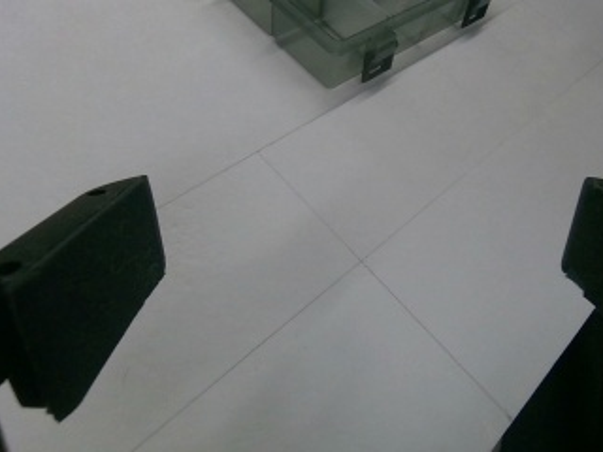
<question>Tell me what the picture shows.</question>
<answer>A see-through, greenish-grey plastic case sits at the top of a white surface marked with thin lines, with dark gripper fingers at the left and right edges.</answer>
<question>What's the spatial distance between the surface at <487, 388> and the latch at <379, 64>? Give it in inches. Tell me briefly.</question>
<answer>8.3 inches</answer>
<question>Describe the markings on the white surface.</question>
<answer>Thin, straight dark lines cross the white surface.</answer>
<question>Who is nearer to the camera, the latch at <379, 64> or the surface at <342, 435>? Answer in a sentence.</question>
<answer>The surface at <342, 435> is closest.</answer>
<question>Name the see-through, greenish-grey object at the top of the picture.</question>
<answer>A plastic compartment case</answer>
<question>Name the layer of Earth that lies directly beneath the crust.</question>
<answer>The mantle</answer>
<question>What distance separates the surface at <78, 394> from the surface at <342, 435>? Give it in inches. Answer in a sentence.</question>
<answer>My estimate is 5.6 inches.</answer>
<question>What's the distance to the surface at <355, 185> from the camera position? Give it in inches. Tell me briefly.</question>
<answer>9.7 inches.</answer>
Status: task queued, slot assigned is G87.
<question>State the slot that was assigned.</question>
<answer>The assigned slot is G87.</answer>
